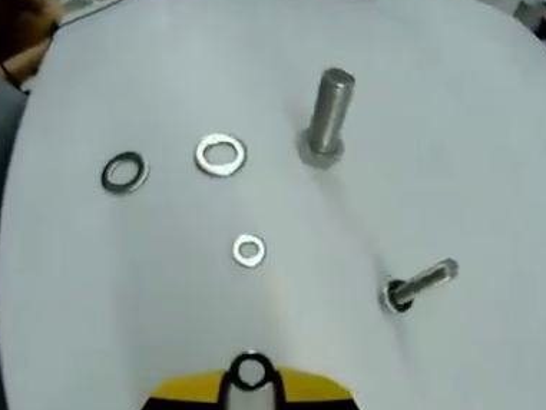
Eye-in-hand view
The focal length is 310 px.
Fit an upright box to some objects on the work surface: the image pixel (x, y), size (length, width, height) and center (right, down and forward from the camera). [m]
1. silver metal bolt: [399, 296], [0.017, 0.014, 0.058], [0.071, 0.038, 0.135] m
2. silver metal bolt: [320, 145], [0.032, 0.020, 0.065], [0.031, -0.052, 0.179] m

